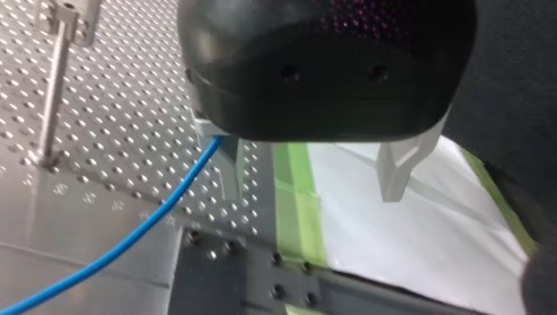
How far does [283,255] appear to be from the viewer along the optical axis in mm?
345

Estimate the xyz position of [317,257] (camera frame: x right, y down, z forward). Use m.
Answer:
(0.031, 0.080, 0.363)

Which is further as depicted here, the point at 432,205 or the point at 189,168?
the point at 432,205

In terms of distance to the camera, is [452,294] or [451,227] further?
[451,227]

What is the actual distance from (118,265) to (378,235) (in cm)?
27.4

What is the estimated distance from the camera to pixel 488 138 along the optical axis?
30.30 inches

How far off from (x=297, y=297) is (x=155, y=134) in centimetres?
19.7

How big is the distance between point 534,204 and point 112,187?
2.379 feet

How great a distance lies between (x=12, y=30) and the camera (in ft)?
1.240

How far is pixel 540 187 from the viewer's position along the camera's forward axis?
0.725m

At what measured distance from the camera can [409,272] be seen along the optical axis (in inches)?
16.47

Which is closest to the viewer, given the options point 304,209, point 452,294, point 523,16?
point 304,209

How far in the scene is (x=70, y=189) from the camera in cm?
28.9

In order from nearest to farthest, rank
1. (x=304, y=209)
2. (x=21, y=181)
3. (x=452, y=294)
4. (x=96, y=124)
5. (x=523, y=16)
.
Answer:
(x=21, y=181), (x=96, y=124), (x=304, y=209), (x=452, y=294), (x=523, y=16)

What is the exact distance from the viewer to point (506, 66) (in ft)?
2.311

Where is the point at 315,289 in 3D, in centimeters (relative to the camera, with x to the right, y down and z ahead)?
(2.8, 10.0, 33.5)

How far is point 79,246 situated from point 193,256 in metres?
0.076

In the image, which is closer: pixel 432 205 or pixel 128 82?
pixel 128 82

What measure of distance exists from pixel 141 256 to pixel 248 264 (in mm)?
84

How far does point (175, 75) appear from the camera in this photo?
460 millimetres

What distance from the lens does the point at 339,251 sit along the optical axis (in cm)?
38.7

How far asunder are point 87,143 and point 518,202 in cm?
71.3

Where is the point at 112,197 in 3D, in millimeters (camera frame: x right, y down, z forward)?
(-129, 21, 302)
